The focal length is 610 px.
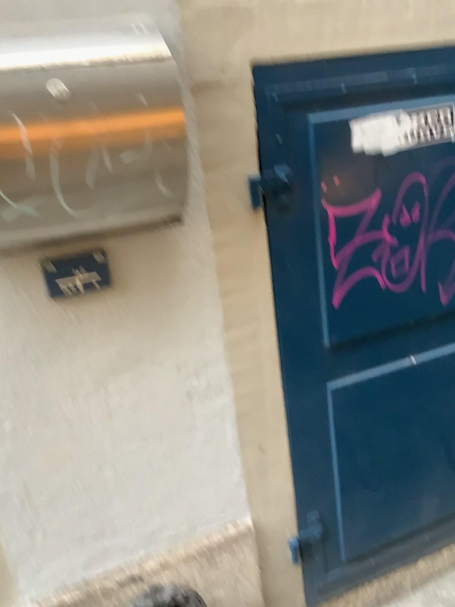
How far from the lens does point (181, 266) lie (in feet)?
3.78

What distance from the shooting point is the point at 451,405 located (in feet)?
4.99

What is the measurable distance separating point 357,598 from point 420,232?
0.96 m

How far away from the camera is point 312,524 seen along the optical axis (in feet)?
4.77

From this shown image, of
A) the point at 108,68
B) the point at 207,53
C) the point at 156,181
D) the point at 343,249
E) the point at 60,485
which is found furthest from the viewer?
the point at 343,249

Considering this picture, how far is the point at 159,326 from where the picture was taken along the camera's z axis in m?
1.17

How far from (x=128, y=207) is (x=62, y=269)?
0.17 m

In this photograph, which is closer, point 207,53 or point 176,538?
point 207,53

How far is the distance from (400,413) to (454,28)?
868 millimetres

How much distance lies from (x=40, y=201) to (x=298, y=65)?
550 millimetres

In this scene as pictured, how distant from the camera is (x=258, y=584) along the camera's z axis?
143 cm

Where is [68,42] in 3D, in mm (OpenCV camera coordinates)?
(-250, -410, 951)

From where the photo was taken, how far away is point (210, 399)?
49.5 inches

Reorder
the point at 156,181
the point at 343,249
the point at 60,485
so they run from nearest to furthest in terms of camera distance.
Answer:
the point at 156,181 < the point at 60,485 < the point at 343,249

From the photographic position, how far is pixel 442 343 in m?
1.46

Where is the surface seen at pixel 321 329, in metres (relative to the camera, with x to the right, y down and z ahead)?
(0.20, 0.05, 1.31)

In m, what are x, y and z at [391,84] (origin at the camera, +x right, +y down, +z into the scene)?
(0.33, -0.44, 1.22)

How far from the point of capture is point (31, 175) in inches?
35.6

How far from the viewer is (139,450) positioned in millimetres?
1227

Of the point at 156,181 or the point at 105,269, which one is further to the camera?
the point at 105,269

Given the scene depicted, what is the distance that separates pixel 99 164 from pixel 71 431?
1.69 feet

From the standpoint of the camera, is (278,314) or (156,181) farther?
(278,314)

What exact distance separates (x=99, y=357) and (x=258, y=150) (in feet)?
1.61
